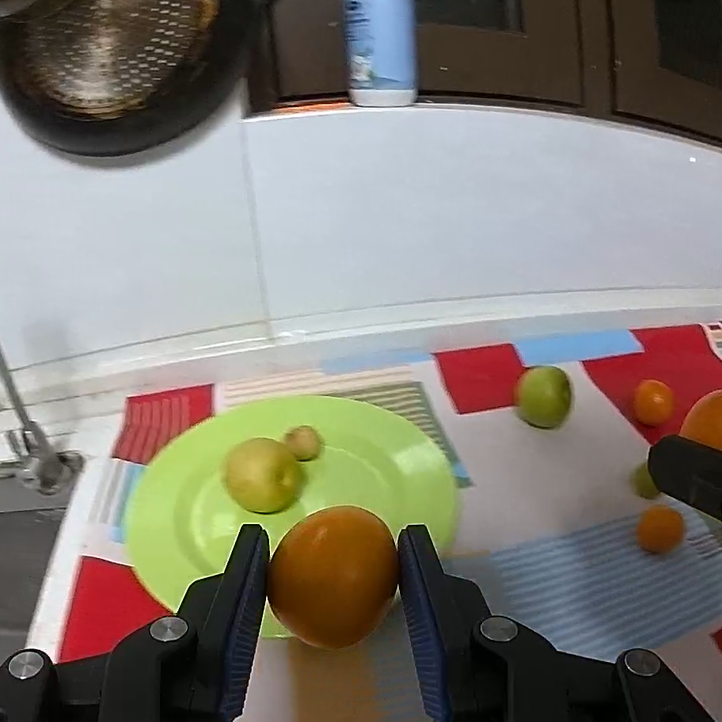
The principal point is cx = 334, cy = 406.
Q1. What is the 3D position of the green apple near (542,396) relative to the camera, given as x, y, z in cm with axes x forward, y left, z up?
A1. (35.9, -16.5, 1.4)

